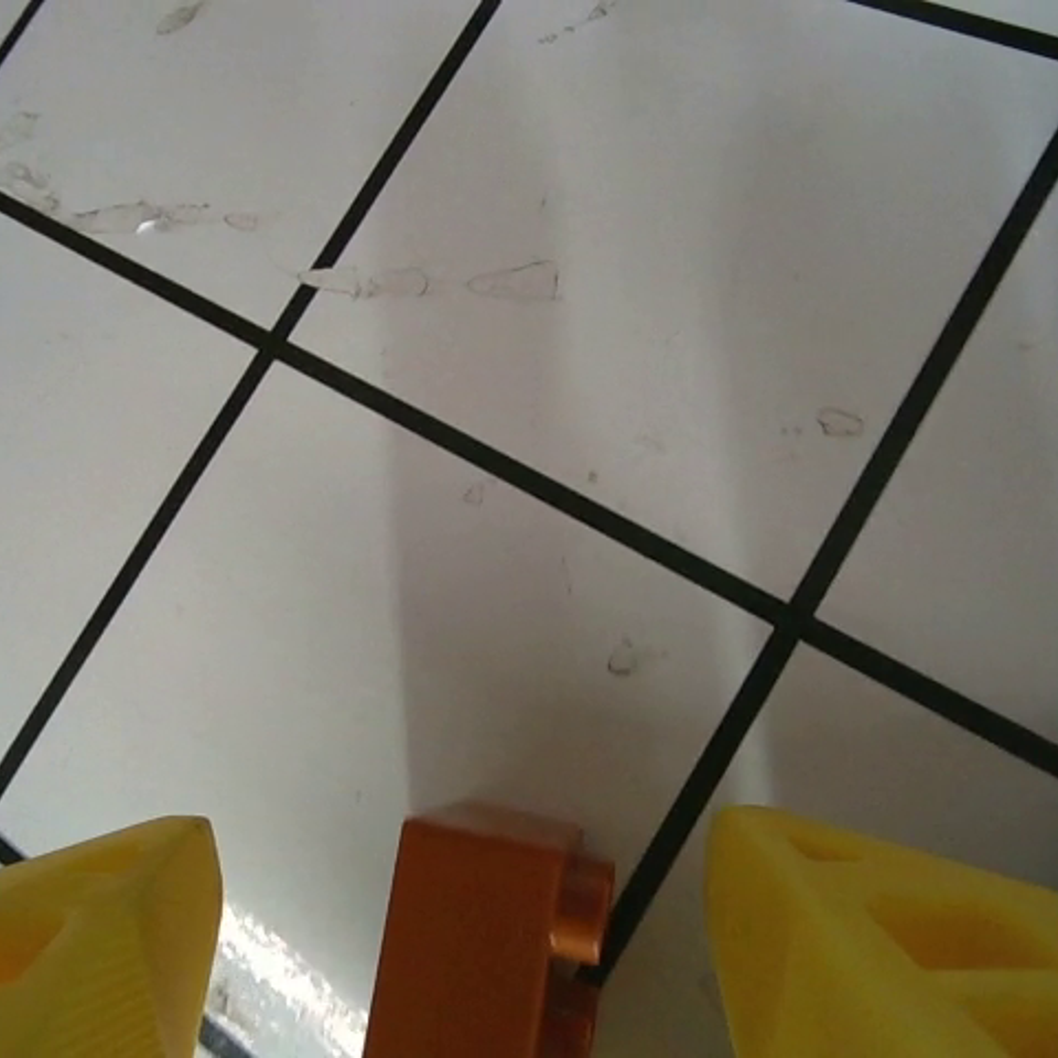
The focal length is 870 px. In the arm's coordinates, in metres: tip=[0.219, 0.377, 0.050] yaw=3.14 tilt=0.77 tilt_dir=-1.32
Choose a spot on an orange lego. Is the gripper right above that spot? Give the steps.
Orange lego: pixel (486, 937)
Where the gripper would land: (475, 853)
Gap right in the picture ≈ 0.001 m
Gap up in the picture ≈ -0.010 m
Picture right, in the arm's axes = (cos(yaw), sin(yaw)) = (cos(3.14), sin(3.14)) = (-1.000, 0.002)
Picture up, in the arm's axes = (-sin(yaw), cos(yaw)) = (-0.002, -1.000)
Move = gap right * picture right + gap up * picture up = 0.001 * (-1.000, 0.002) + (-0.010) * (-0.002, -1.000) = (-0.001, 0.010) m
Target = tip + move = (0.219, 0.377) + (-0.001, 0.010) = (0.218, 0.387) m
Length of the move = sqrt((-0.001)^2 + 0.010^2) = 0.010 m
Lined up (within 0.02 m)? 0.010 < 0.02, so yes
